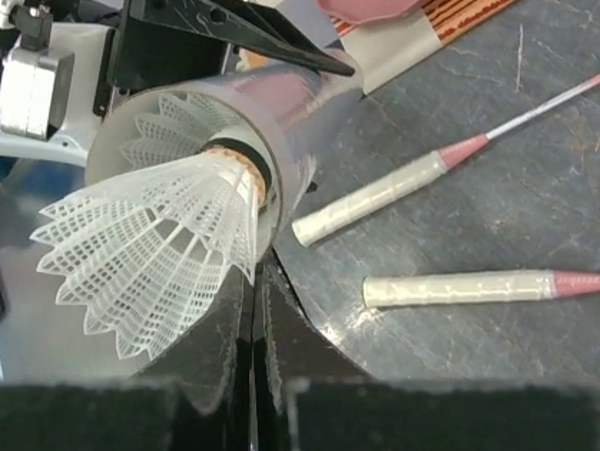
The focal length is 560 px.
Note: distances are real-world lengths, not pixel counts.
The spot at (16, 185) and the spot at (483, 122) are 721 millimeters apart.
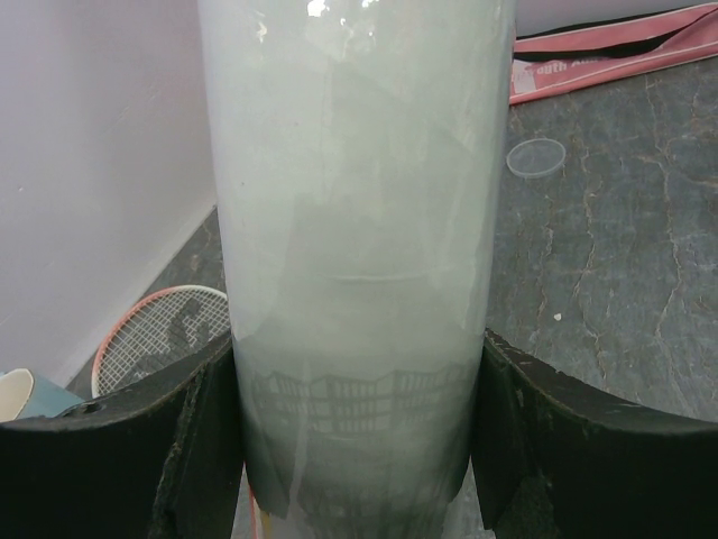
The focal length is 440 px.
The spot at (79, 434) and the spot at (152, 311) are 607 millimeters apart.
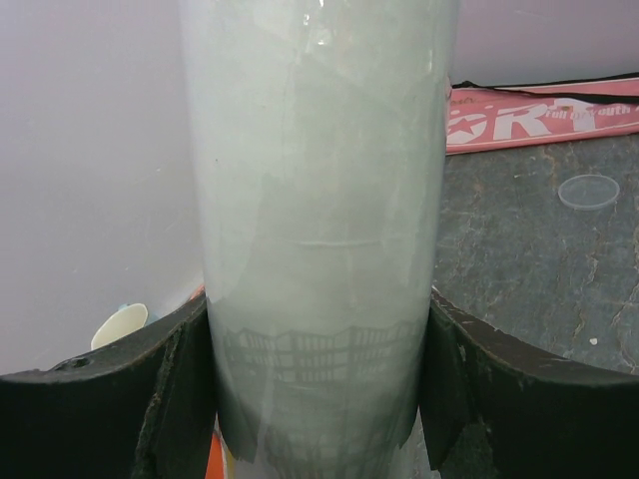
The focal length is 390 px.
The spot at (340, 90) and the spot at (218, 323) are 66 millimeters apart.
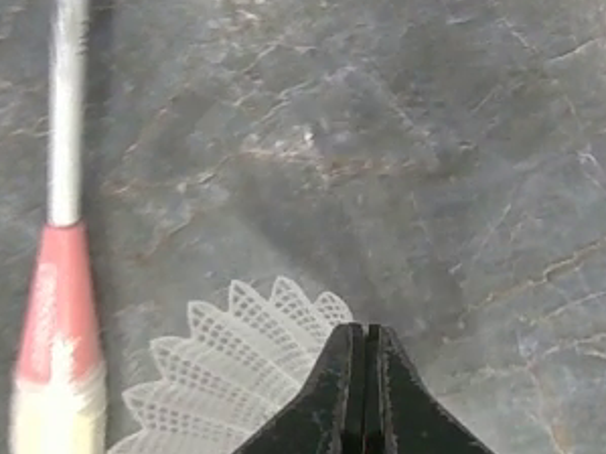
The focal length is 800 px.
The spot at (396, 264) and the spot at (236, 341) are 53 millimeters apart.
